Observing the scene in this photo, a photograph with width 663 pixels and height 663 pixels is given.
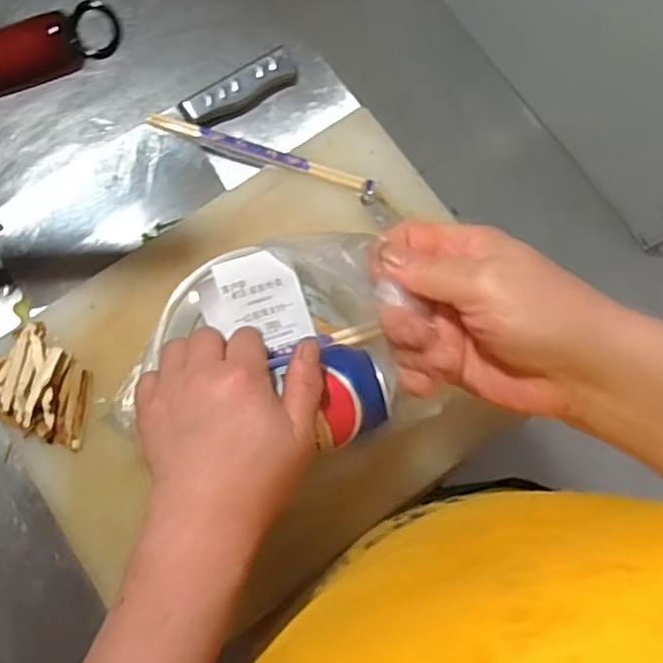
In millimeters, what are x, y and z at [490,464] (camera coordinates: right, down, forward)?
(130, 108, 593)

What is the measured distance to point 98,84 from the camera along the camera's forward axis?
54.8 cm

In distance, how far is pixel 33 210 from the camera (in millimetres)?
516

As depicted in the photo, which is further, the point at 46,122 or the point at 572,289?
the point at 46,122

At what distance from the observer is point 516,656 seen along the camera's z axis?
0.204 meters

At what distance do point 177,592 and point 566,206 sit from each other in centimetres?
135.7

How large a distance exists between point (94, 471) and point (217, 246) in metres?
0.200

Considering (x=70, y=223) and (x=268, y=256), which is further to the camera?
(x=70, y=223)

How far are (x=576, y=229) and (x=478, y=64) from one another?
41.7 centimetres

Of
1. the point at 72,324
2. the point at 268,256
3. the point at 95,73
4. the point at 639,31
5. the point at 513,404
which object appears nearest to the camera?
the point at 513,404

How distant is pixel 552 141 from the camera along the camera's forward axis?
1479mm

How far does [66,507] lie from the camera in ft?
1.575

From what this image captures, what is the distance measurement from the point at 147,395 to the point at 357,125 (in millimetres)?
317

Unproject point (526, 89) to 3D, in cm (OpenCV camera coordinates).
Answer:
(42.6, -54.7, 148.5)

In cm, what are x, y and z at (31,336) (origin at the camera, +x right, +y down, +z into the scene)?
(-23.2, 0.3, 47.9)

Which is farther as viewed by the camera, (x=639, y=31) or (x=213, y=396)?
(x=639, y=31)

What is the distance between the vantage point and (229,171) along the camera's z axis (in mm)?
550

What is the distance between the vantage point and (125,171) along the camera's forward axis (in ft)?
1.739

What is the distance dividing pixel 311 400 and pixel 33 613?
1.001ft

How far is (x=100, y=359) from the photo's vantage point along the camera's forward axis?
19.70 inches

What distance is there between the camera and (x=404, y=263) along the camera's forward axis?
32.3 centimetres

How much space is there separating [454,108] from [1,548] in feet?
3.915

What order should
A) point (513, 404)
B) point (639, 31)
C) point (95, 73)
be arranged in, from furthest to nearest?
1. point (639, 31)
2. point (95, 73)
3. point (513, 404)
